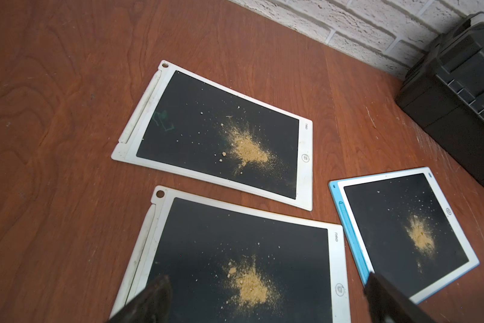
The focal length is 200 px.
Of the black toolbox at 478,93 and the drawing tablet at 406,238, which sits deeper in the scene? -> That would be the black toolbox.
